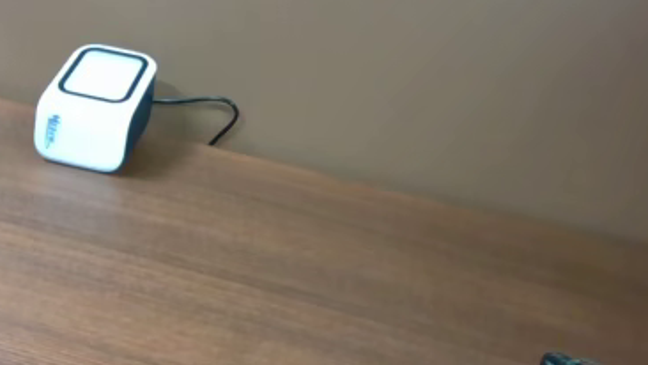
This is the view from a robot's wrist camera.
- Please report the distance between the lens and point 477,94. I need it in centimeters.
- About 62.2cm from the camera.
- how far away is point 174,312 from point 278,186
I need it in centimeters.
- Somewhere around 22.7cm.
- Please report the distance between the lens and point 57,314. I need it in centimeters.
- 35.1cm, roughly.
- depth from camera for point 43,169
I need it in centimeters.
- Depth: 50.7cm.
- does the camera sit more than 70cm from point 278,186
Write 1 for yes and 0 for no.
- 0
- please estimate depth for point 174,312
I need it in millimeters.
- About 381mm.
